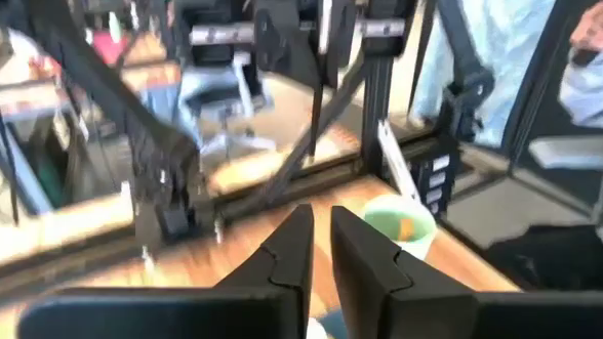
For this image, determine the depth of the green cup @ [399, 222].
[A] 877 mm [B] 404 mm
=> B
Estimate how far from the lens point [145, 159] is.
[A] 210 mm [B] 432 mm
=> B
How much distance separates the camera from point [533, 200]?
[A] 3263 mm [B] 1125 mm [C] 1916 mm [D] 660 mm
=> C
I'd like to know the distance between point [339, 195] and the green cup @ [399, 222].
[A] 125 mm [B] 203 mm
=> B
